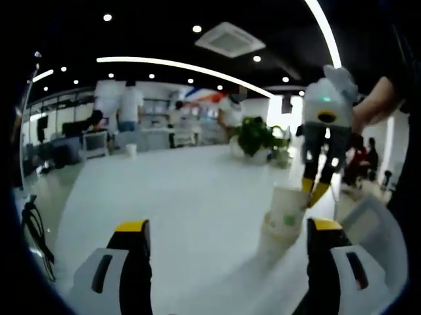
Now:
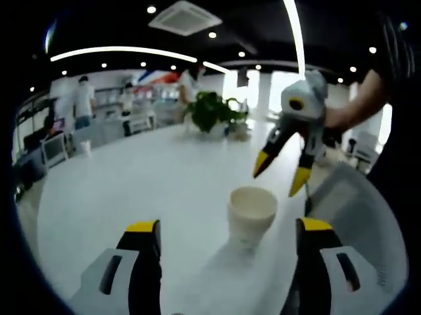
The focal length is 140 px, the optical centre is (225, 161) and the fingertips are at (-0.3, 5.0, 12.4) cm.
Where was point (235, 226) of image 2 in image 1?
[264, 241]
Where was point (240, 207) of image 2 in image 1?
[270, 221]
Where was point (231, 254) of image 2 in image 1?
[255, 266]
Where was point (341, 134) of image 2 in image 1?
[377, 165]
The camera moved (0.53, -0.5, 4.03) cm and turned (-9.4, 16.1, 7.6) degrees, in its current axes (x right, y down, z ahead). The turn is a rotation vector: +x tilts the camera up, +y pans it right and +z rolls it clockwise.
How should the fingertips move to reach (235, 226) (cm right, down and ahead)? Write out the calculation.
Match in image 1: (264, 241)
Lens distortion: too large to triangulate
Depth ≈ 17.8 cm
Right of the camera ≈ 1.4 cm
Down from the camera ≈ 8.9 cm
Offset = (right, down, depth) − fingertips = (1.4, 8.9, 17.8) − (-0.3, 5.0, 12.4) = (1.7, 3.9, 5.4) cm
Between the fingers? no
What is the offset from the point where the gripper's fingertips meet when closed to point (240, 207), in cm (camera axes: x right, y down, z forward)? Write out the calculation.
Match in image 1: (270, 221)
Lens distortion: too large to triangulate
Depth ≈ 20.7 cm
Right of the camera ≈ 2.3 cm
Down from the camera ≈ 7.0 cm
Offset = (right, down, depth) − fingertips = (2.3, 7.0, 20.7) − (-0.3, 5.0, 12.4) = (2.6, 2.0, 8.3) cm
Between the fingers? no
